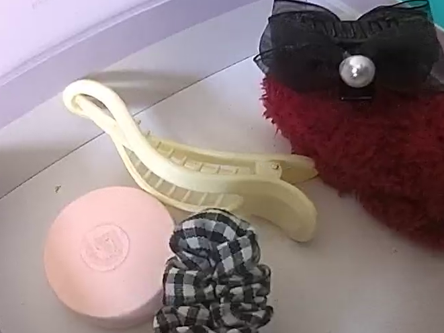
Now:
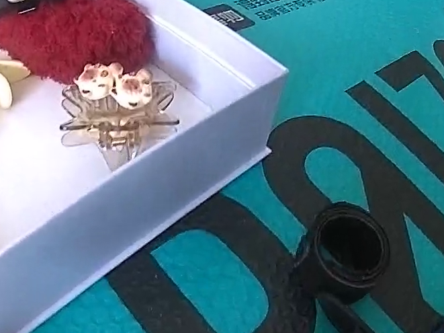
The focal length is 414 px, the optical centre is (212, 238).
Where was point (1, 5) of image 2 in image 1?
[313, 76]
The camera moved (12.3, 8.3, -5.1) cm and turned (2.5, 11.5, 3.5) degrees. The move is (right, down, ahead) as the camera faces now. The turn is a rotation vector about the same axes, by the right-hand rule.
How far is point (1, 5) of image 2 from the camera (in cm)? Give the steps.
Same point in image 1: (313, 76)
Lens distortion: too large to triangulate
Depth by eye ≈ 18.5 cm
